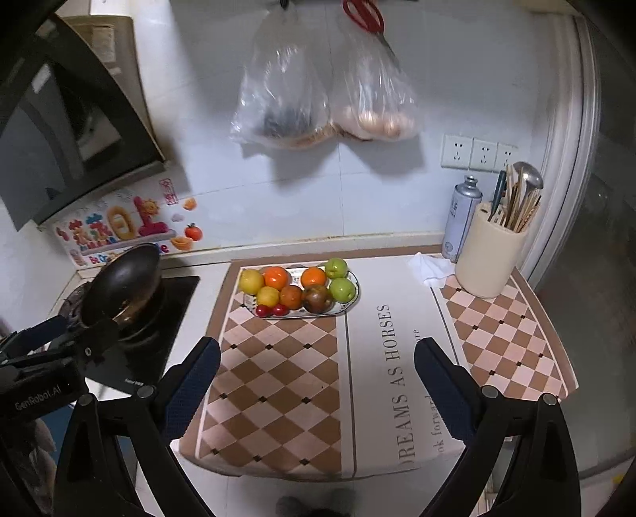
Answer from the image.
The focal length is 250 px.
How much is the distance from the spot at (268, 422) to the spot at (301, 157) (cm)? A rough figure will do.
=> 57 centimeters
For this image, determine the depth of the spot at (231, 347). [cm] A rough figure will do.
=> 51 centimeters
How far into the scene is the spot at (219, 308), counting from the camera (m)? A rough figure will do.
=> 0.59 meters
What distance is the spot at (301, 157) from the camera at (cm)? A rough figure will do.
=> 54 centimeters
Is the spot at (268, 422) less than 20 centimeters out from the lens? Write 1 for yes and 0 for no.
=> 0
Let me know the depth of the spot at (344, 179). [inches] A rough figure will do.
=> 23 inches
